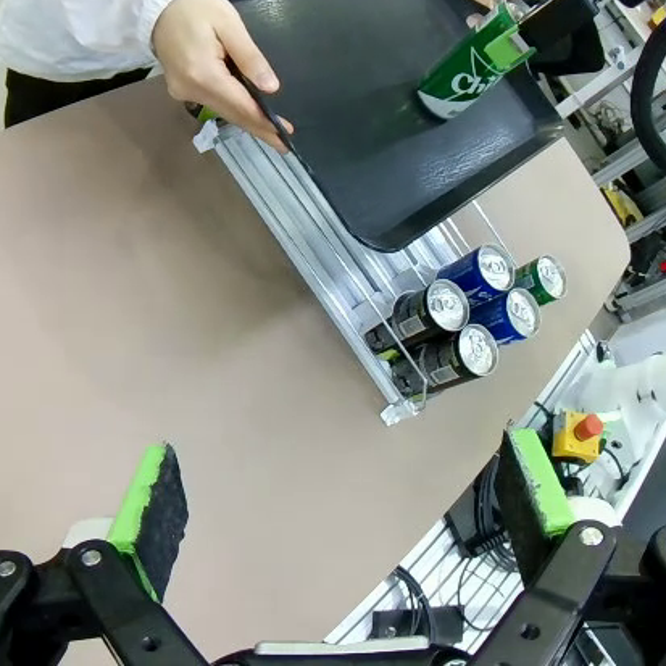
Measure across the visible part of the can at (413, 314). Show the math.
True size ≈ 4.9 cm
Edges: (407, 294), (423, 341)
Apparent size = √((423 − 407)² + (341 − 294)²) = 50 px
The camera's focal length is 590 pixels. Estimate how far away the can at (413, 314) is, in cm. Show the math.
Depth = focal length × true size / apparent size = 590 × 4.9 / 50 = 57.8 cm
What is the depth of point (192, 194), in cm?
60.2
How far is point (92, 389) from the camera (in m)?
0.49
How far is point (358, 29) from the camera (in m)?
0.54
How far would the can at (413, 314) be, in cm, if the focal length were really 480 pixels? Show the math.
Depth = focal length × true size / apparent size = 480 × 4.9 / 50 = 47.0 cm
